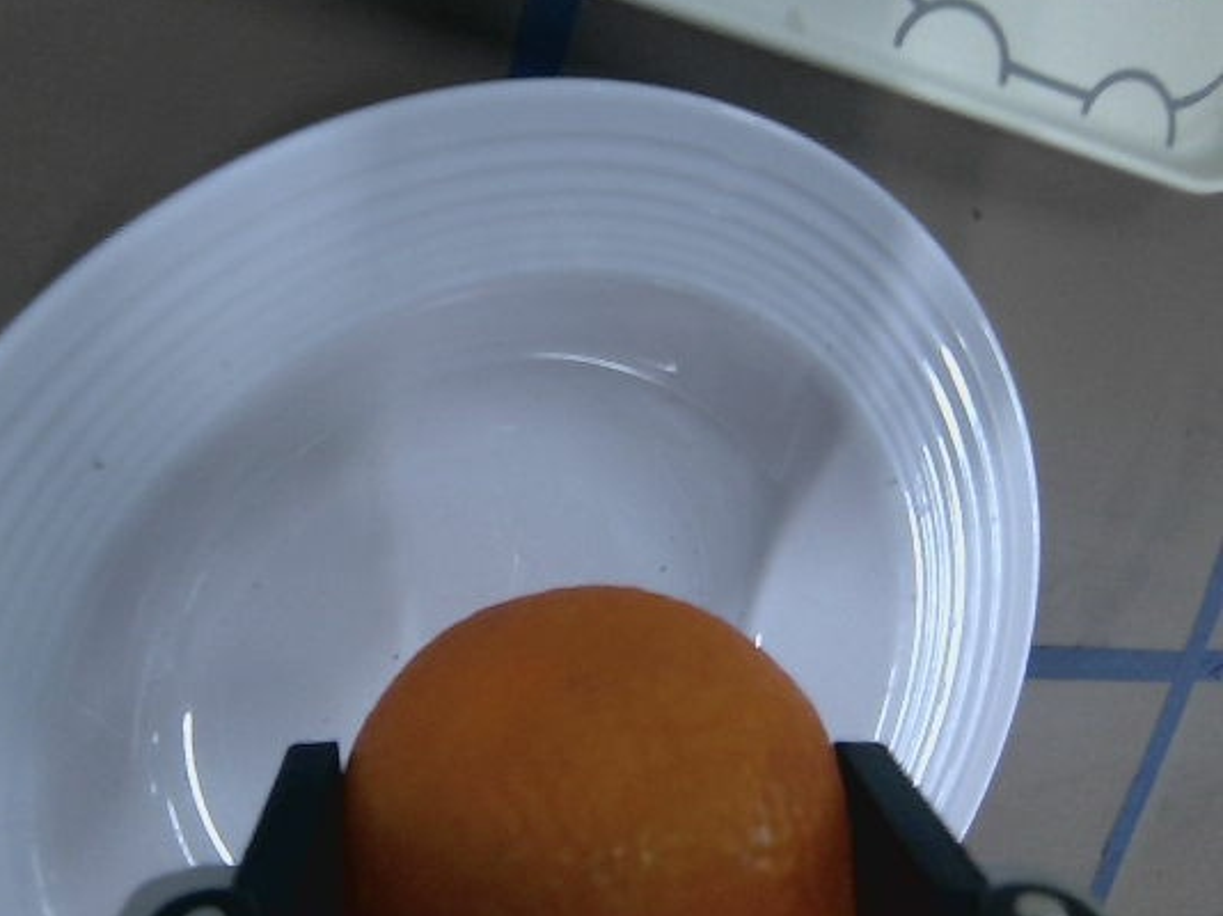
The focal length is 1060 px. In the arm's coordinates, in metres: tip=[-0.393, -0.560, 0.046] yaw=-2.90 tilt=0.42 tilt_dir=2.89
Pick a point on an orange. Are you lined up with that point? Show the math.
Orange: pixel (589, 775)
Going straight down, the gripper lands at: (471, 645)
Gap right in the picture ≈ -0.009 m, ignoring height (the point only appears right of the landing spot because of the viewpoint)
Gap up in the picture ≈ 0.019 m, ignoring height (the point only appears below the landing spot because of the viewpoint)
Picture right, in the arm's axes = (cos(yaw), sin(yaw)) = (cos(-2.90), sin(-2.90)) = (-0.971, -0.239)
Picture up, in the arm's axes = (-sin(yaw), cos(yaw)) = (0.239, -0.971)
Move = gap right × picture right + gap up × picture up = -0.009 × (-0.971, -0.239) + 0.019 × (0.239, -0.971) = (0.013, -0.016) m
Target = tip + move = (-0.393, -0.560) + (0.013, -0.016) = (-0.380, -0.576) m
Distance to move = √(0.013² + (-0.016)²) = 0.021 m
Lined up (within 0.02 m)? 0.021 ≥ 0.02, so no
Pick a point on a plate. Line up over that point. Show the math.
Plate: pixel (477, 344)
Going straight down, the gripper lands at: (471, 645)
Gap right in the picture ≈ -0.001 m
Gap up in the picture ≈ 0.060 m
Picture right, in the arm's axes = (cos(yaw), sin(yaw)) = (cos(-2.90), sin(-2.90)) = (-0.971, -0.239)
Picture up, in the arm's axes = (-sin(yaw), cos(yaw)) = (0.239, -0.971)
Move = gap right × picture right + gap up × picture up = -0.001 × (-0.971, -0.239) + 0.060 × (0.239, -0.971) = (0.015, -0.058) m
Target = tip + move = (-0.393, -0.560) + (0.015, -0.058) = (-0.378, -0.618) m
Distance to move = √(0.015² + (-0.058)²) = 0.060 m
Lined up to begin with (within 0.02 m)? 0.060 ≥ 0.02, so no
